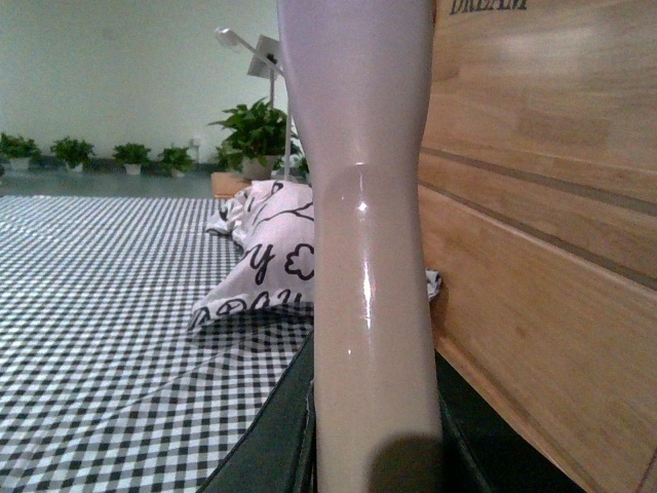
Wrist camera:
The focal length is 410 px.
The pale handle near (370, 258): more than 6.4 inches from the lens or not? Return a boolean. False
Which one is less deep in the scene, the wooden headboard near (544, 205) or the point at (211, 256)? The wooden headboard near (544, 205)
What distance is there between the point at (628, 194) and the pale handle near (370, 258)? No need to be exact. Write numbers in words. Sixteen inches
Find the distance between the point at (235, 433) and the camera. No need to be exact. Write numbers in words. Nineteen inches
Work out whether the point at (628, 194) or the point at (78, 375) is the more distant one. The point at (78, 375)
Which one is farther, camera-wise: the point at (624, 93) or the point at (487, 283)? The point at (487, 283)
How far back from the lens is the point at (612, 391)? No need to be exact. Write numbers in words. Sixteen inches
